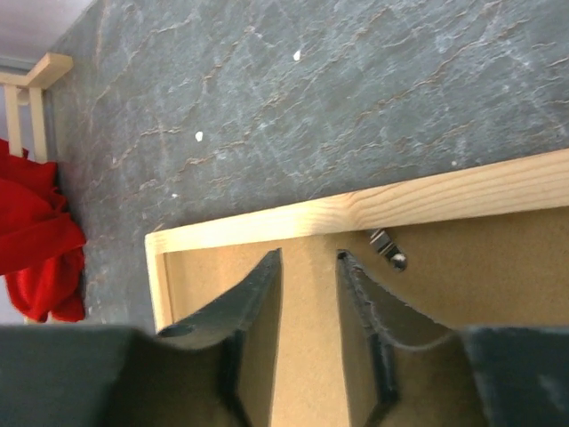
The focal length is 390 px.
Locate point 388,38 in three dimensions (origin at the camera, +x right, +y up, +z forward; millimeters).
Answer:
(40, 67, 145)

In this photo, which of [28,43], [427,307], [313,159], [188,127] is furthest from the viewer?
[28,43]

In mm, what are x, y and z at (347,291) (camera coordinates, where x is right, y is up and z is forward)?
(17, -21, 103)

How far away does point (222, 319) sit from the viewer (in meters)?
0.08

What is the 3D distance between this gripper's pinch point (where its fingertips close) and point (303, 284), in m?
0.04

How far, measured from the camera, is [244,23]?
0.691ft

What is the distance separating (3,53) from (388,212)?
621 mm

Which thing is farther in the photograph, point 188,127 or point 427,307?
point 188,127

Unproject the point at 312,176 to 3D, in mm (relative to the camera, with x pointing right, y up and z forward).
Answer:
(14, 17, 181)

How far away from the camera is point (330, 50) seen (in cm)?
16.7

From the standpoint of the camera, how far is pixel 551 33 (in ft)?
0.34

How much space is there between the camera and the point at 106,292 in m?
0.42

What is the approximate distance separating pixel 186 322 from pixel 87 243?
0.42m

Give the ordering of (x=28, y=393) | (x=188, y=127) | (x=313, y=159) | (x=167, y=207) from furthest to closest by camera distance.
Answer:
(x=167, y=207), (x=188, y=127), (x=313, y=159), (x=28, y=393)

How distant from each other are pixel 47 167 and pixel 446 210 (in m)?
0.55

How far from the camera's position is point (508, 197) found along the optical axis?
0.10 metres

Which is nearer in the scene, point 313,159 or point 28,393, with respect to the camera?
point 28,393

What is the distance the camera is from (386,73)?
147 mm

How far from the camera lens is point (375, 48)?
150 mm

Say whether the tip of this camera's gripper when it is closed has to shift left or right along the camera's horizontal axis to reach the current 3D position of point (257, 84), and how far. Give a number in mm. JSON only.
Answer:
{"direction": "left", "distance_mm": 24}

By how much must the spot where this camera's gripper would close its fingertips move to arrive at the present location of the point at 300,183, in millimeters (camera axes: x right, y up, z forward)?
(-2, 32, 38)

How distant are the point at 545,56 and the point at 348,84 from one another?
74mm

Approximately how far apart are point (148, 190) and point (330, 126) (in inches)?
7.89

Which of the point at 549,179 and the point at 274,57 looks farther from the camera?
the point at 274,57

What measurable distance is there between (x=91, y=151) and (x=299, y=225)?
0.34 m

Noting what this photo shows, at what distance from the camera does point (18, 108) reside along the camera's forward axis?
526 millimetres

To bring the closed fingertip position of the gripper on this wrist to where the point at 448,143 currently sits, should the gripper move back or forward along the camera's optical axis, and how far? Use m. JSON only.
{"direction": "back", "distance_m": 0.019}
